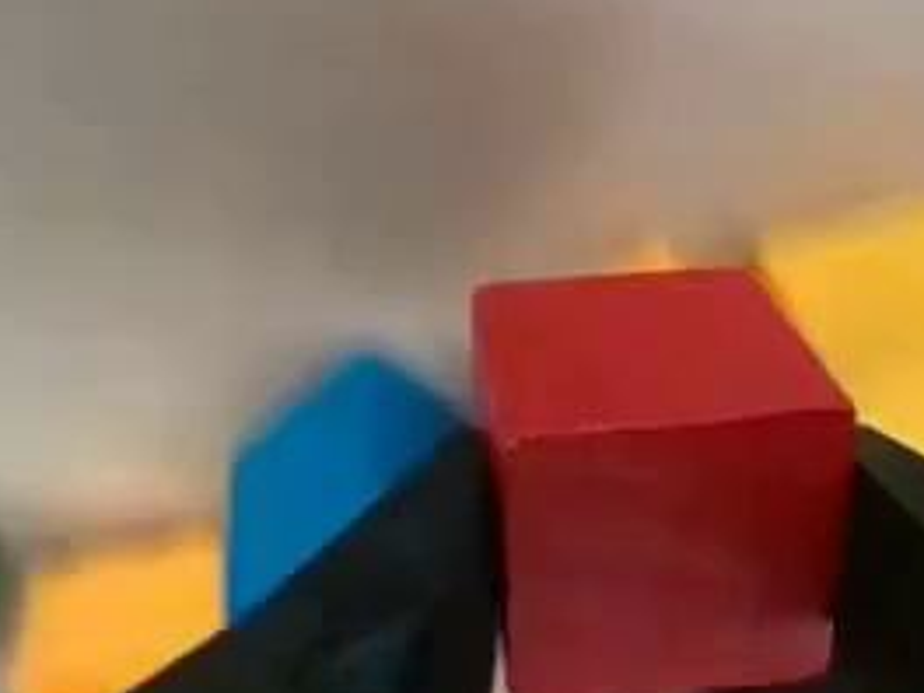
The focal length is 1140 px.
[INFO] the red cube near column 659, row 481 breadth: 2.9 cm
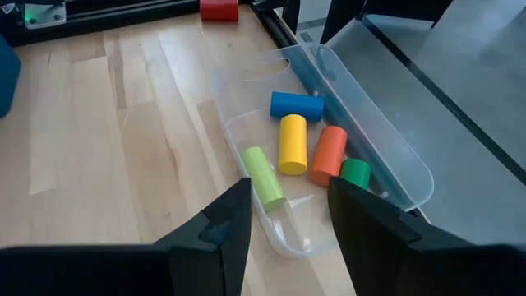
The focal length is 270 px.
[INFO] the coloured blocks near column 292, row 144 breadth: 3.1 cm
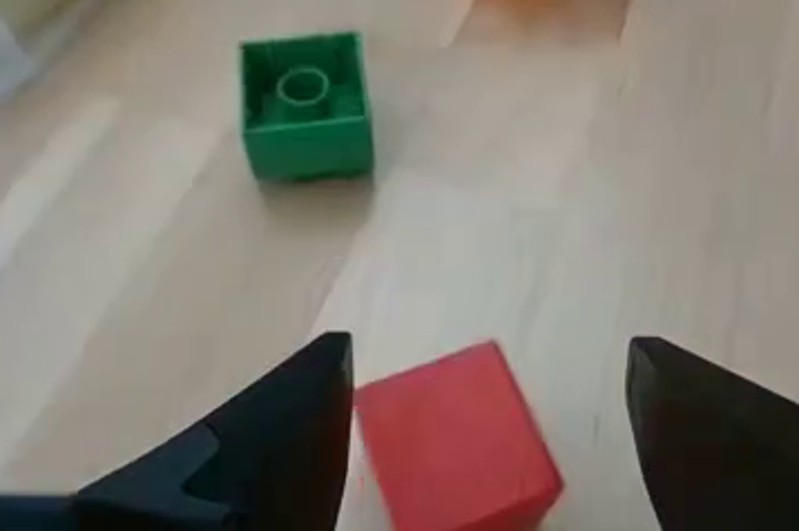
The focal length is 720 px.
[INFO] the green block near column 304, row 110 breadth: 3.1 cm
